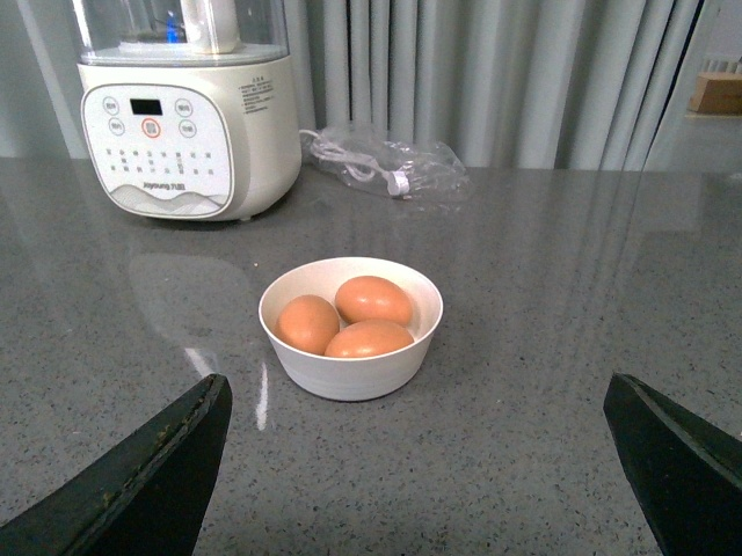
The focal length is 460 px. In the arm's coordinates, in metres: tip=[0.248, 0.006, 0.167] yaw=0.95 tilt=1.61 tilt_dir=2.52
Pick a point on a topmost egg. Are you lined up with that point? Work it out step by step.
Topmost egg: pixel (364, 298)
Where the gripper would land if lowered straight down: below the image
Error right in the image ~ -0.015 m
Error up in the image ~ 0.205 m
Image right, in the arm's axes = (cos(yaw), sin(yaw)) = (cos(0.95), sin(0.95)) = (0.582, 0.813)
Image up, in the arm's axes = (-sin(yaw), cos(yaw)) = (-0.813, 0.582)
Move = error right * image right + error up * image up = -0.015 * (0.582, 0.813) + 0.205 * (-0.813, 0.582) = (-0.175, 0.107) m
Target = tip + move = (0.248, 0.006) + (-0.175, 0.107) = (0.073, 0.113) m
Distance to move = sqrt((-0.175)**2 + 0.107**2) = 0.205 m
Lined up (within 0.02 m)? 0.205 >= 0.02, so no
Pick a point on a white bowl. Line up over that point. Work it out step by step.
White bowl: pixel (328, 377)
Where the gripper would land if lowered straight down: below the image
Error right in the image ~ -0.034 m
Error up in the image ~ 0.132 m
Image right, in the arm's axes = (cos(yaw), sin(yaw)) = (cos(0.95), sin(0.95)) = (0.582, 0.813)
Image up, in the arm's axes = (-sin(yaw), cos(yaw)) = (-0.813, 0.582)
Move = error right * image right + error up * image up = -0.034 * (0.582, 0.813) + 0.132 * (-0.813, 0.582) = (-0.127, 0.049) m
Target = tip + move = (0.248, 0.006) + (-0.127, 0.049) = (0.121, 0.055) m
Distance to move = sqrt((-0.127)**2 + 0.049**2) = 0.136 m
Lined up before moving (within 0.02 m)? 0.136 >= 0.02, so no
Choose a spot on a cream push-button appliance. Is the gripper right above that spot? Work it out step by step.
Cream push-button appliance: pixel (189, 110)
Where the gripper would land if lowered straight down: below the image
Error right in the image ~ -0.177 m
Error up in the image ~ 0.374 m
Image right, in the arm's axes = (cos(yaw), sin(yaw)) = (cos(0.95), sin(0.95)) = (0.582, 0.813)
Image up, in the arm's axes = (-sin(yaw), cos(yaw)) = (-0.813, 0.582)
Move = error right * image right + error up * image up = -0.177 * (0.582, 0.813) + 0.374 * (-0.813, 0.582) = (-0.407, 0.074) m
Target = tip + move = (0.248, 0.006) + (-0.407, 0.074) = (-0.159, 0.080) m
Distance to move = sqrt((-0.407)**2 + 0.074**2) = 0.414 m
Lined up (within 0.02 m)? 0.414 >= 0.02, so no
